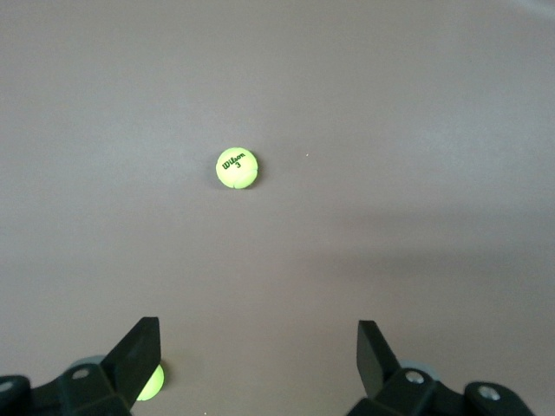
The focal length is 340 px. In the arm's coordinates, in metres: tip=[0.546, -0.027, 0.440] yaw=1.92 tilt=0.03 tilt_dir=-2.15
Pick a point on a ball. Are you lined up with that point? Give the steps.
Ball: at (238, 165)
Going straight down, the gripper lands at: (280, 231)
Error right in the picture ≈ -0.063 m
Error up in the picture ≈ 0.116 m
Picture right, in the arm's axes = (cos(yaw), sin(yaw)) = (cos(1.92), sin(1.92)) = (-0.342, 0.940)
Picture up, in the arm's axes = (-sin(yaw), cos(yaw)) = (-0.940, -0.342)
Move = error right * picture right + error up * picture up = -0.063 * (-0.342, 0.940) + 0.116 * (-0.940, -0.342) = (-0.087, -0.099) m
Target = tip + move = (0.546, -0.027) + (-0.087, -0.099) = (0.459, -0.126) m
Distance to move = sqrt((-0.087)^2 + (-0.099)^2) = 0.132 m
Lined up (within 0.02 m)? 0.132 >= 0.02, so no
